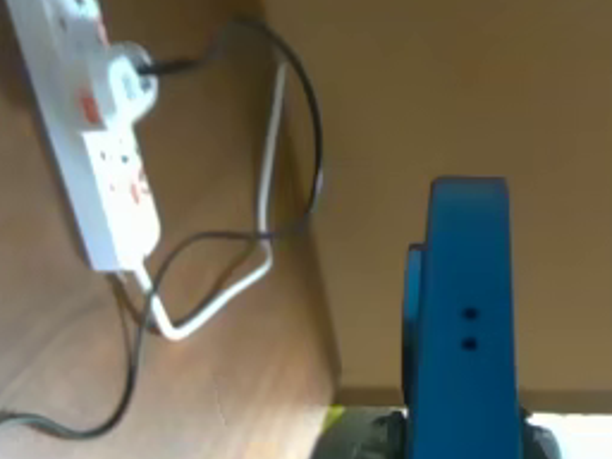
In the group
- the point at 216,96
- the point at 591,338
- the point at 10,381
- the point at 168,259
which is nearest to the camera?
the point at 10,381

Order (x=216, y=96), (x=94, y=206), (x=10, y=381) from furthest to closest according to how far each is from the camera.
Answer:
(x=216, y=96), (x=94, y=206), (x=10, y=381)

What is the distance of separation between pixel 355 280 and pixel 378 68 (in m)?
0.28

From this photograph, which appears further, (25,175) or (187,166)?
(187,166)

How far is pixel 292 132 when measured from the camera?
936 mm

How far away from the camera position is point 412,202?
3.015 feet

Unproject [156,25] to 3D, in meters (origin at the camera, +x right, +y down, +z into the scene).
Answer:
(-0.119, -0.168, 0.662)

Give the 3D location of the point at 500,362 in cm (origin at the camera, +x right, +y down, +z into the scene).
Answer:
(2.3, 1.5, 8.9)

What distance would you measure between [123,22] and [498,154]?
1.412 feet

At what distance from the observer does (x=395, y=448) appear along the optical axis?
0.08m

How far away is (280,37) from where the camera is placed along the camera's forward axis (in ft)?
2.91

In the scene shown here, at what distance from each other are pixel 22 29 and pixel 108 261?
0.519 feet

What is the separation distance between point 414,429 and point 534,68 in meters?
0.78

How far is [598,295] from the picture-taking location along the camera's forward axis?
887 mm

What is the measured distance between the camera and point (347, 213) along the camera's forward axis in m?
0.96

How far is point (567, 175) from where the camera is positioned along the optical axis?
0.83 metres

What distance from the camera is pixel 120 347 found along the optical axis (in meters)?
0.60

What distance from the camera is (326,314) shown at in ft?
3.37

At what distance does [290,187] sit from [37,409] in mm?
466

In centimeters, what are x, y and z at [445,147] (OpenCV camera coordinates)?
(16.0, -9.4, 87.2)

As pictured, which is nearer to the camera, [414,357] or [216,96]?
[414,357]

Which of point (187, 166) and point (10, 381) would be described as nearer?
point (10, 381)

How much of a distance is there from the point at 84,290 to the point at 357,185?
440 millimetres
